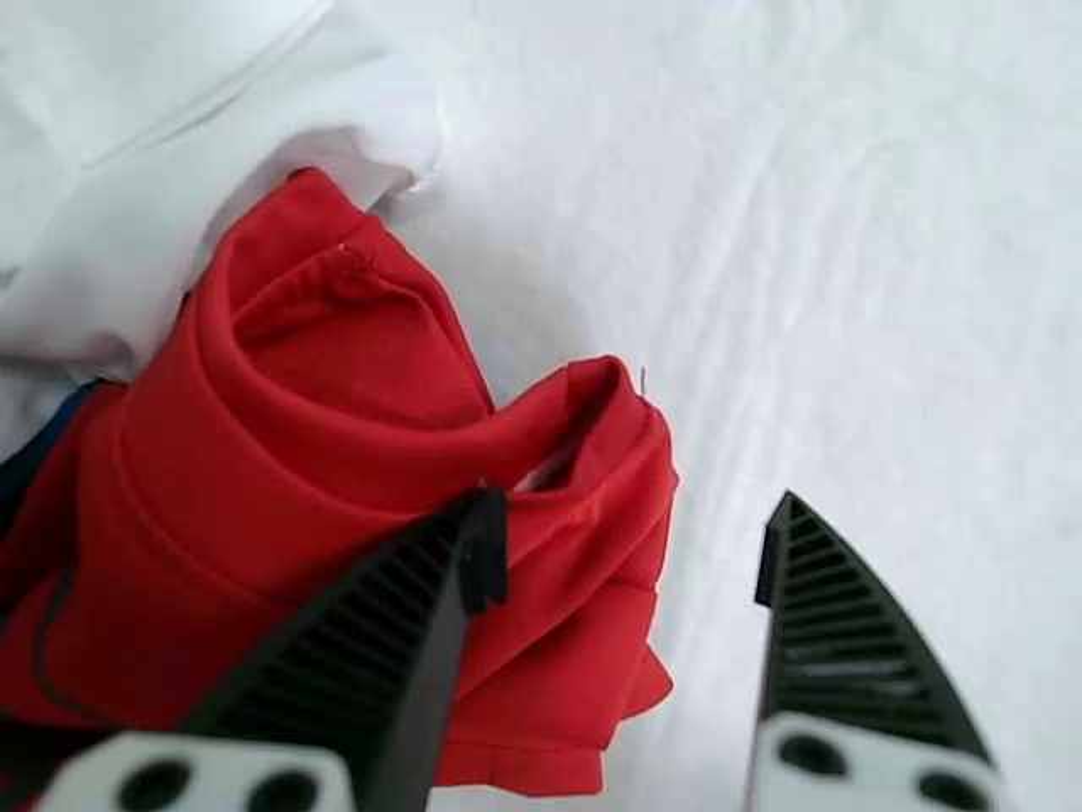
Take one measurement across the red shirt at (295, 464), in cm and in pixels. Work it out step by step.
Real size ≈ 11.9 cm
Edge pixels: (64, 429), (669, 523)
Size in the image = √((669 - 64)² + (523 - 429)²) = 612 px
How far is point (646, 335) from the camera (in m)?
0.182
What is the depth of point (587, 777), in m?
0.155
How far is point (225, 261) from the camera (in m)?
0.122
